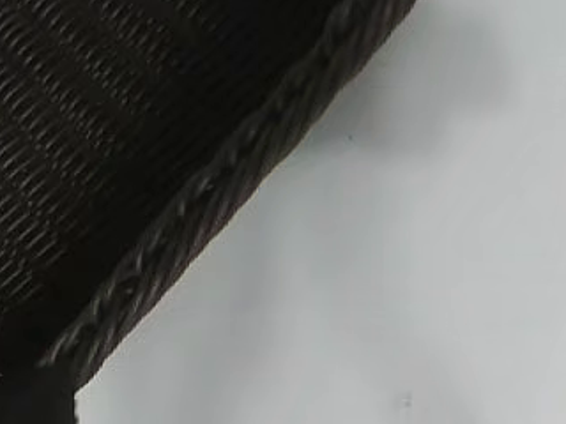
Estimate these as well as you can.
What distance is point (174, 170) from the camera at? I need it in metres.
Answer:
approximately 0.36 metres
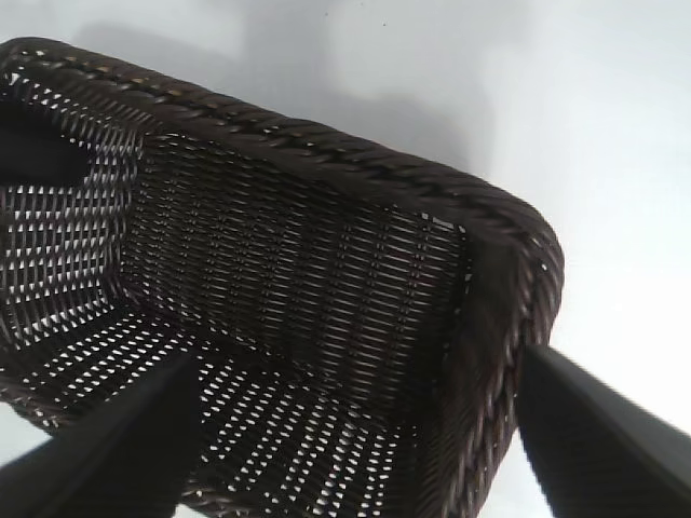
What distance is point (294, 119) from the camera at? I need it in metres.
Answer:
approximately 0.23 metres
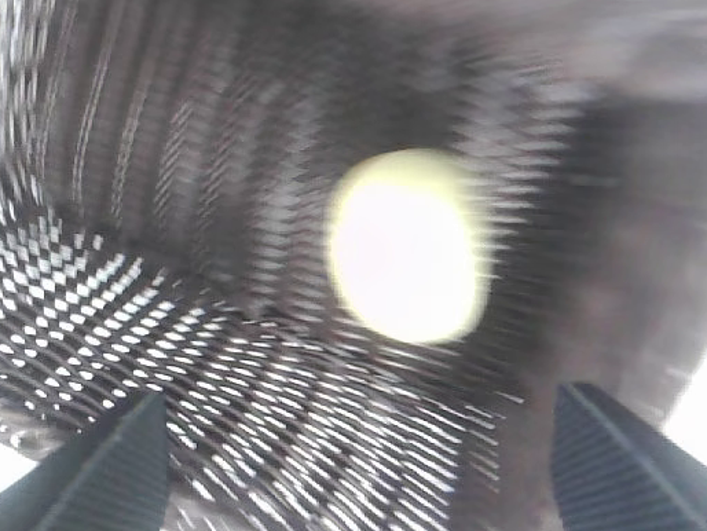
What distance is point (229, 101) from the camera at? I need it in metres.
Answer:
approximately 0.27 metres
